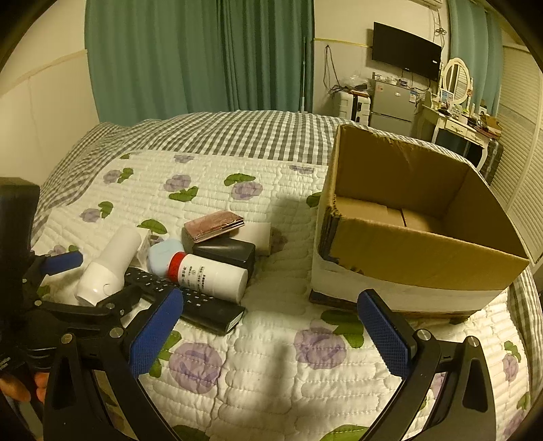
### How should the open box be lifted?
Grip it firmly by its side walls and keep it level.

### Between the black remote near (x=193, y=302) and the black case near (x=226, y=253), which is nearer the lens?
the black remote

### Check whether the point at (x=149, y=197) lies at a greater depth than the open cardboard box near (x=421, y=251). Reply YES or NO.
YES

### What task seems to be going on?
Packing or unpacking small items

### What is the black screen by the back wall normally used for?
Watching TV or videos

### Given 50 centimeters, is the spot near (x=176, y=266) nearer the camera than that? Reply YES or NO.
YES

